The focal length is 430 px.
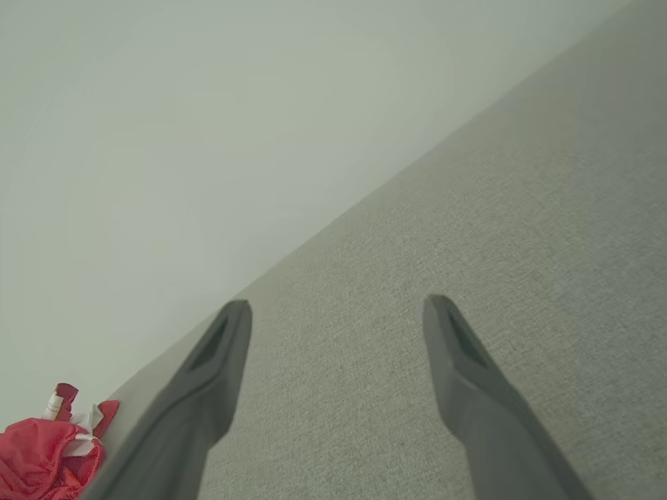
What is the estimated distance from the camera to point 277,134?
2.098 ft

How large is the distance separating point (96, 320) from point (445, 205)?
0.75 meters

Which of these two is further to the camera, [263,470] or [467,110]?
[467,110]

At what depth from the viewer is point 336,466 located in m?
0.25

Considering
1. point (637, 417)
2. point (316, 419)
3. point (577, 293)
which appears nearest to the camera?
point (637, 417)

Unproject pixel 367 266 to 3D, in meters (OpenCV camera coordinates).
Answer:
(0.029, 0.015, 0.370)

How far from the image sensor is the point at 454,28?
560 mm

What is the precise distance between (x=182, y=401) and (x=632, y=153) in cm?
29.6

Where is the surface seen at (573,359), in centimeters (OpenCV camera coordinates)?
(11.4, 5.2, 20.1)

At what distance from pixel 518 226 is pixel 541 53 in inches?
15.84

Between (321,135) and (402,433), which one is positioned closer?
(402,433)

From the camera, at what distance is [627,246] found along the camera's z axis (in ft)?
0.73

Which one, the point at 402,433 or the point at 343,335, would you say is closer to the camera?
the point at 402,433

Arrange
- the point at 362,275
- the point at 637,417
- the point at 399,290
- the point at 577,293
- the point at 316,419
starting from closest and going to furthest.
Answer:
the point at 637,417 → the point at 577,293 → the point at 316,419 → the point at 399,290 → the point at 362,275

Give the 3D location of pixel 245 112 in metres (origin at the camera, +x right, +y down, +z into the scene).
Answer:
(-0.126, -0.195, 0.624)

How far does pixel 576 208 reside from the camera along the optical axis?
262 mm

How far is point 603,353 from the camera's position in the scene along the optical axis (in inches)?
7.65

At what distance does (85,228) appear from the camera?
2.366 feet

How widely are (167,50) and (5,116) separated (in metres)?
0.27

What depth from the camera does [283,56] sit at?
0.58 m

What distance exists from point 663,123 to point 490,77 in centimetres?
35.9

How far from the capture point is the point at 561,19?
0.55 metres

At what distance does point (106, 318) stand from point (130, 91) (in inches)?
17.48
